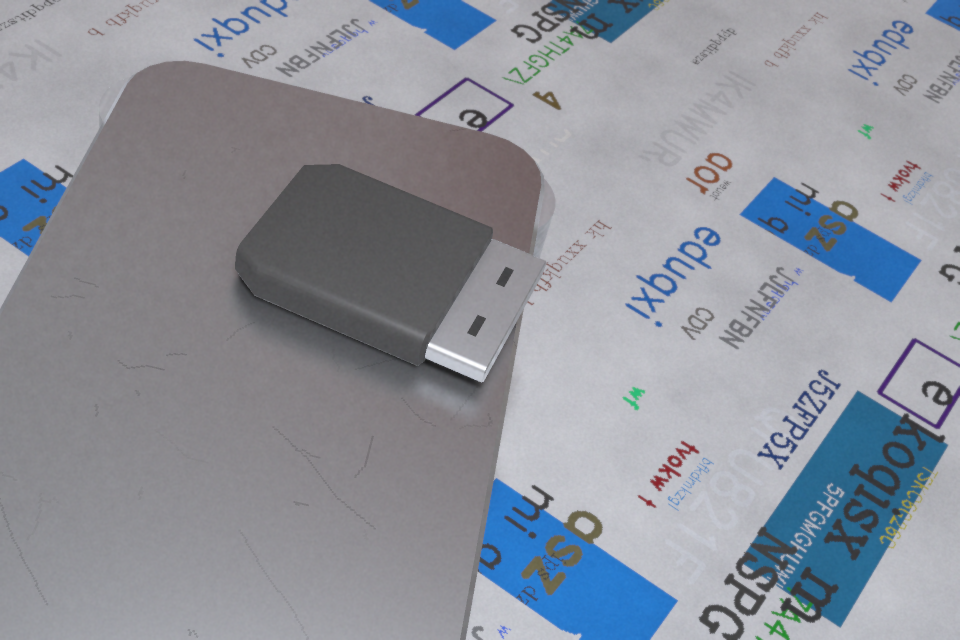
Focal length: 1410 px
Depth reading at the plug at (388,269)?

~0.267 m

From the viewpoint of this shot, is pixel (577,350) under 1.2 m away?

yes

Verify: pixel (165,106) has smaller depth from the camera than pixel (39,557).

no

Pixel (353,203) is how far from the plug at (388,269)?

~0.019 m

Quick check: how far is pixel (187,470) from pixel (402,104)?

~0.365 m

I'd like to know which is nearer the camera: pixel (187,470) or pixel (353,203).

pixel (187,470)

